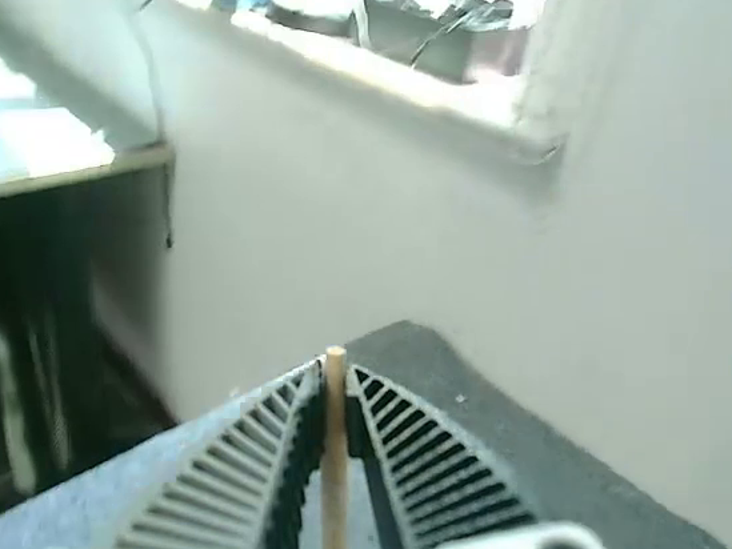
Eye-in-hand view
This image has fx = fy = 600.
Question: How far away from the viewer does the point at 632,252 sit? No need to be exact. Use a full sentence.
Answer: The point at 632,252 lies at roughly 56 centimetres from the camera.

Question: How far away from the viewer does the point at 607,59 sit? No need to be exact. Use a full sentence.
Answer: The point at 607,59 lies at roughly 52 centimetres from the camera.

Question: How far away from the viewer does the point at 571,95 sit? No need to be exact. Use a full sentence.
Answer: The point at 571,95 lies at roughly 56 centimetres from the camera.

